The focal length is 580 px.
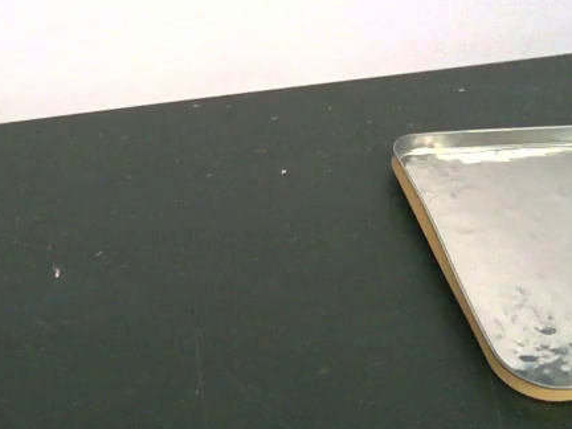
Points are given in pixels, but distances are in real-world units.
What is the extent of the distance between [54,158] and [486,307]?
28.7 centimetres

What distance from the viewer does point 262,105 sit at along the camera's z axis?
1.469 feet

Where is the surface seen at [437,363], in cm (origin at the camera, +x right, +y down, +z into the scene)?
(6.3, 6.4, 25.6)

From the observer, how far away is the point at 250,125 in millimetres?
423

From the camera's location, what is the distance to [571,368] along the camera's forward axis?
25.3 cm

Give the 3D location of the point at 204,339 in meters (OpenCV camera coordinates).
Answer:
(-0.038, 0.058, 0.262)

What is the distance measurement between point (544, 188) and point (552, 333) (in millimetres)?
113

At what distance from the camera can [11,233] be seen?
320 millimetres

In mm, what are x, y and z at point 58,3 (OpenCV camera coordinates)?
(-170, -159, 415)

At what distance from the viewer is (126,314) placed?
0.273 metres

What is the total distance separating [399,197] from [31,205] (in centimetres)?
22.5

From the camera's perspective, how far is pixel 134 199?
0.349 meters

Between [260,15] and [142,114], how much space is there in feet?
0.399

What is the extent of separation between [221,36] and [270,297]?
0.847 feet

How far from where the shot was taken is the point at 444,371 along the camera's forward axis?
0.253 metres

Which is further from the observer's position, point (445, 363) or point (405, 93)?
point (405, 93)

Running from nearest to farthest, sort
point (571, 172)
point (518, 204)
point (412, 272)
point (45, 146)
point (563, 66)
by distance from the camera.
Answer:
point (412, 272)
point (518, 204)
point (571, 172)
point (45, 146)
point (563, 66)

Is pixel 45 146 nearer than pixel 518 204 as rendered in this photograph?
No

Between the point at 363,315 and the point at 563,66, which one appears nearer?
the point at 363,315

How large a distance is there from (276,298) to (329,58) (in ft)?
0.907

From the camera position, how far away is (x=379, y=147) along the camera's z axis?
1.303 feet

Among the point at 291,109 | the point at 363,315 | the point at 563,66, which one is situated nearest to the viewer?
the point at 363,315

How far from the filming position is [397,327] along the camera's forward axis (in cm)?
27.2
